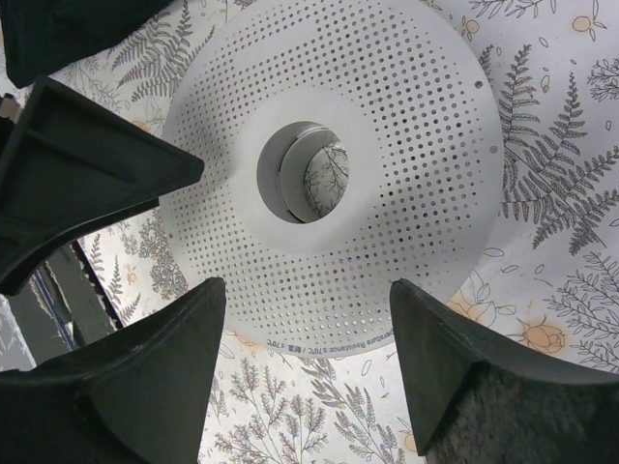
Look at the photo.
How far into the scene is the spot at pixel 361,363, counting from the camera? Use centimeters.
28.2 cm
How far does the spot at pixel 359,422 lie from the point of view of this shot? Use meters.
0.284 m
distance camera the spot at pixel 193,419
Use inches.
4.3 in
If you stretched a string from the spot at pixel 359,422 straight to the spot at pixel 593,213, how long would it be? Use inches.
7.7 in
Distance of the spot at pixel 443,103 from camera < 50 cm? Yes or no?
yes
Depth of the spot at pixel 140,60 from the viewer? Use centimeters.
35.8 cm
